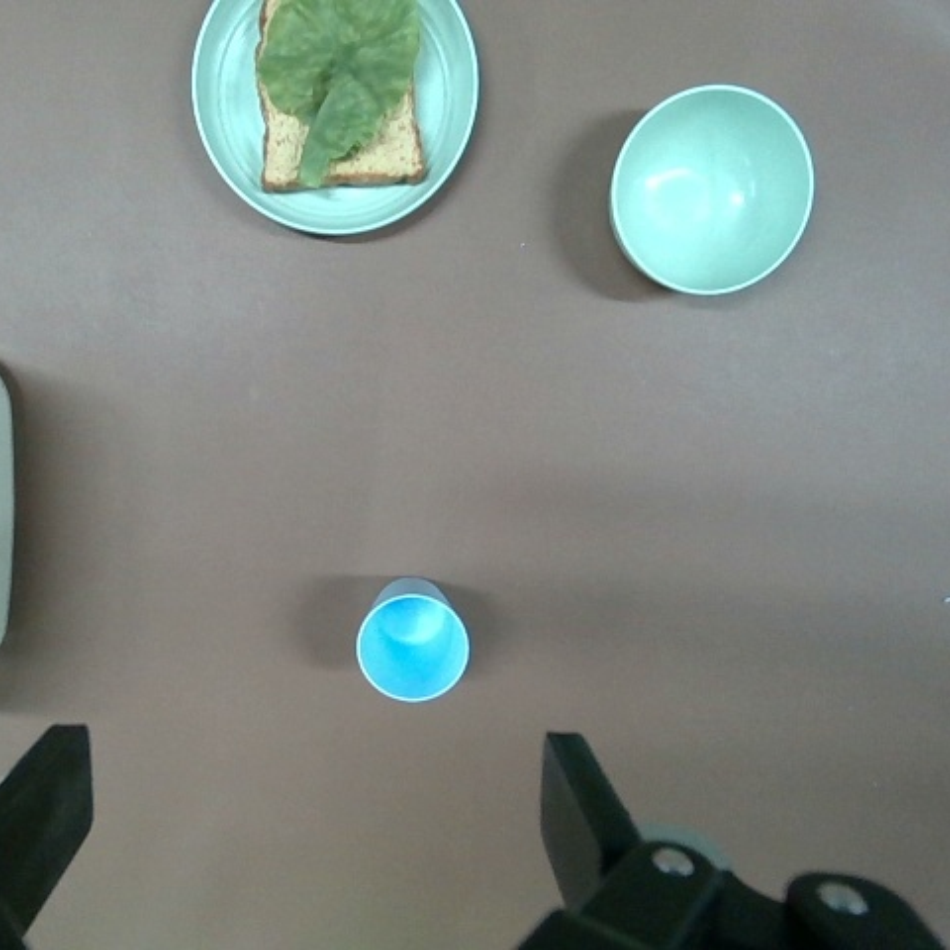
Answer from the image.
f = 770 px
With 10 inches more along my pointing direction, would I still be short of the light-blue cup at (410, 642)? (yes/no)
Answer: Yes
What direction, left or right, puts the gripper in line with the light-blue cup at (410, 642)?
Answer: Going by the photo, right.
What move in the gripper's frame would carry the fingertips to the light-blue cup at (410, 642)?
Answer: It's 1.7 inches to the right, 3.9 inches down and 16.8 inches forward.
